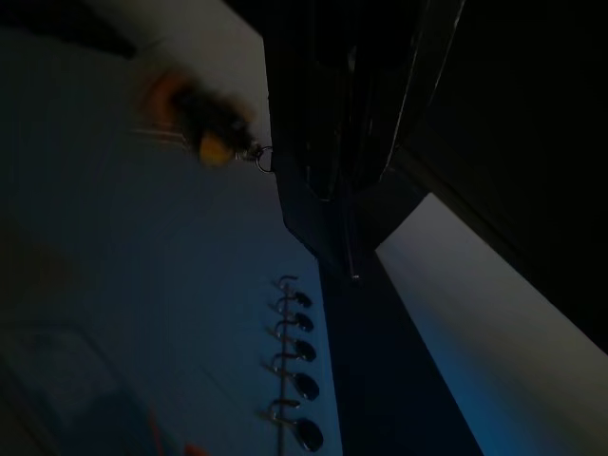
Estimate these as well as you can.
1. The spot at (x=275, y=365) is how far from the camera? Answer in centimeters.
28 cm
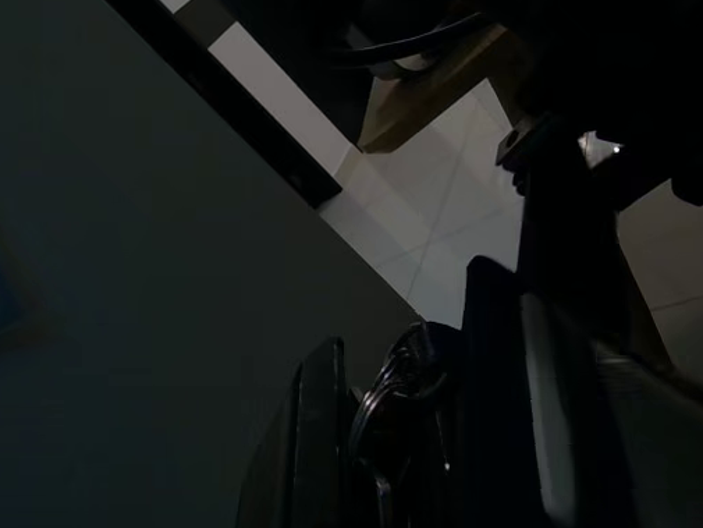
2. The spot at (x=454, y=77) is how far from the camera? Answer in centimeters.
51 cm
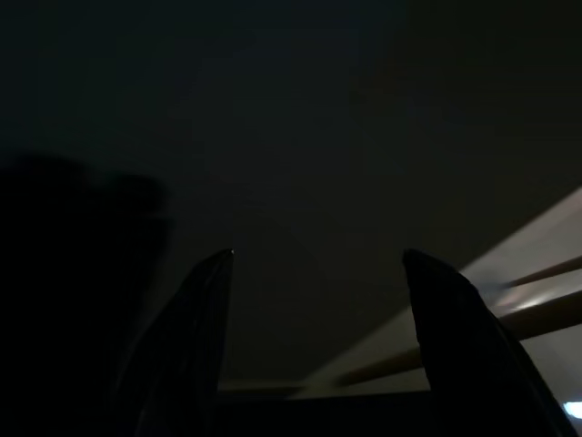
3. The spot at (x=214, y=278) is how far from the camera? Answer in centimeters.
9 cm
